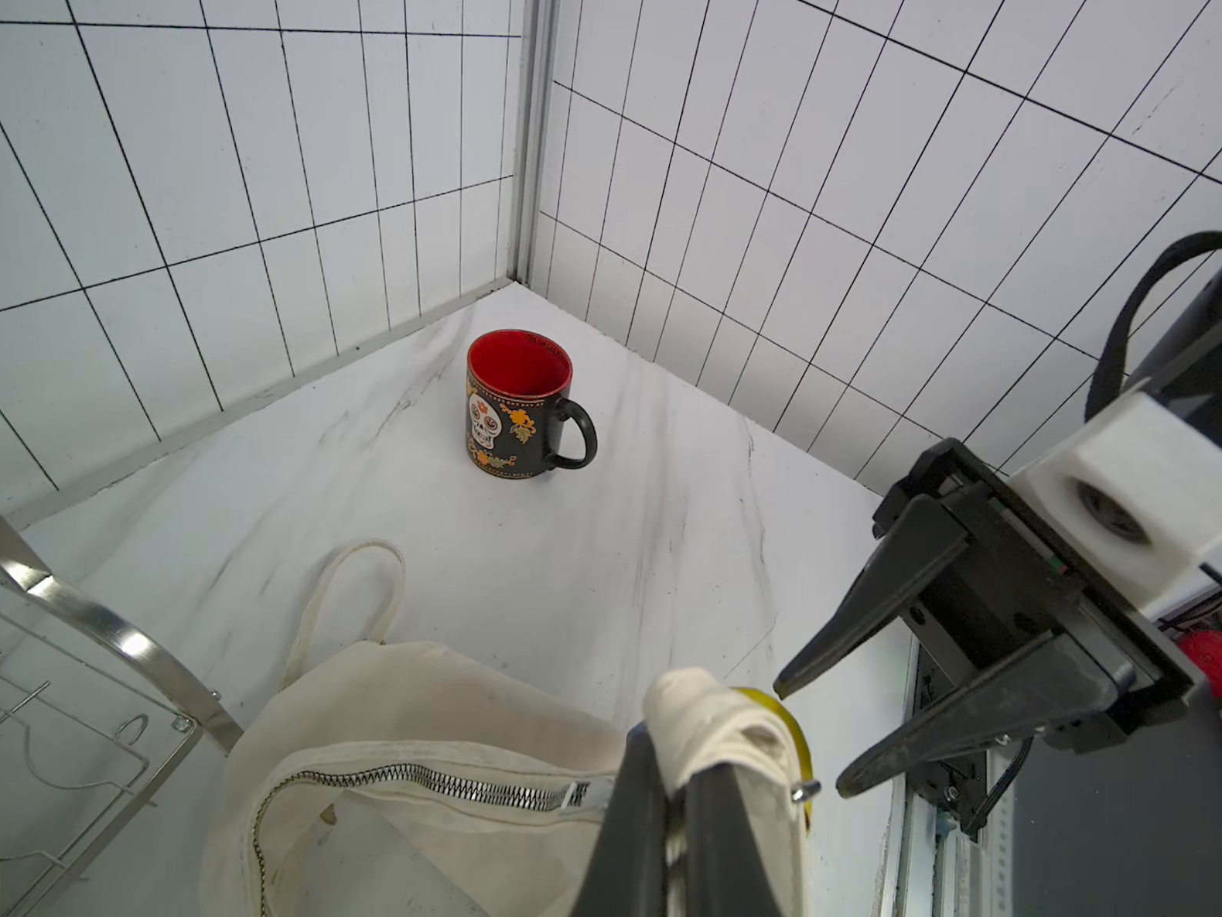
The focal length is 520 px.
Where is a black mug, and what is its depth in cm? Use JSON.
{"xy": [523, 405], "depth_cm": 48.4}
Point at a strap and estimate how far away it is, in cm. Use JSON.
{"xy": [368, 544], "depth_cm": 45.8}
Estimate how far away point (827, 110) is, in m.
0.562
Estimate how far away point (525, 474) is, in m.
0.550
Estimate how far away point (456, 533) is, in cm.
49.3
